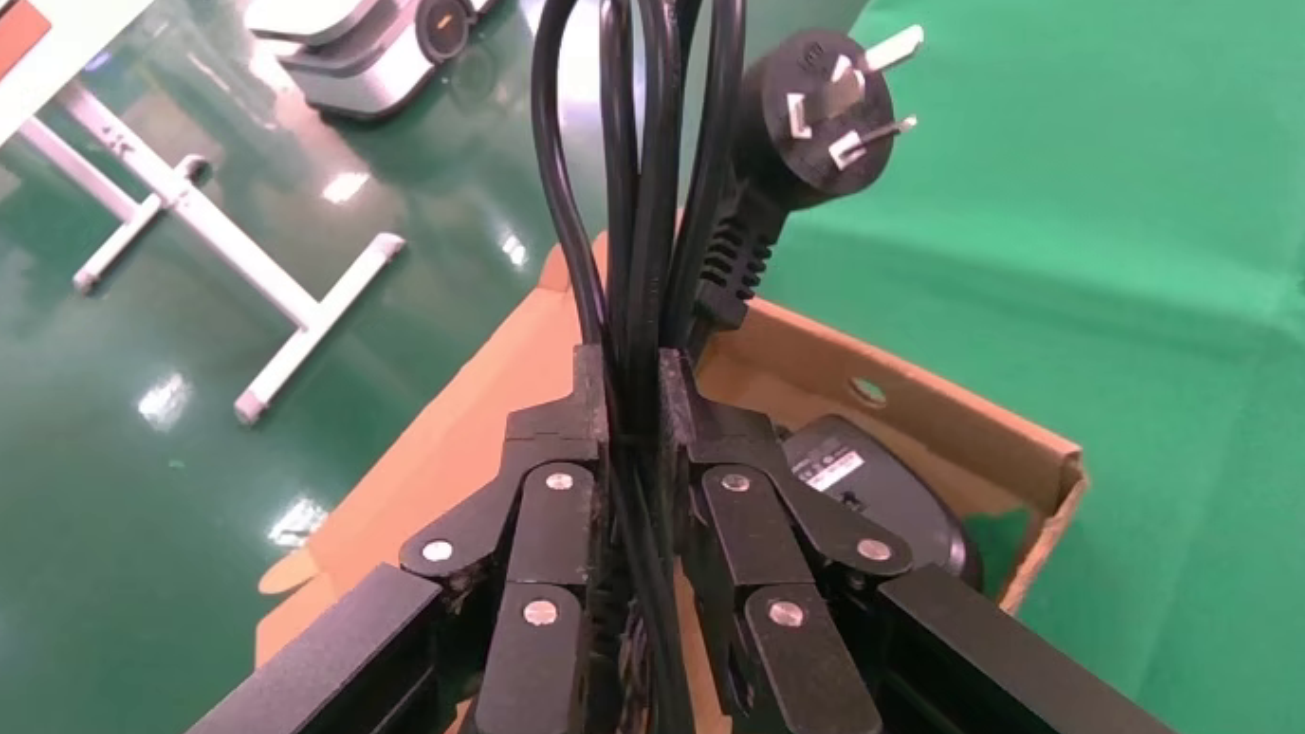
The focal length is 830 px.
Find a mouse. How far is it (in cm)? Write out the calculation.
Location: (888, 495)
Endpoints: (801, 431), (969, 558)
Span in pixels = sqrt((969 - 801)^2 + (558 - 431)^2) = 211 px
True span: about 7.7 cm
Distance = focal length * true span / span in pixels = 830 * 7.7 / 211 = 30.3 cm
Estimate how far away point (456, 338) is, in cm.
156.5
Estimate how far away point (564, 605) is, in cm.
9.7
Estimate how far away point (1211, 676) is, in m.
0.28
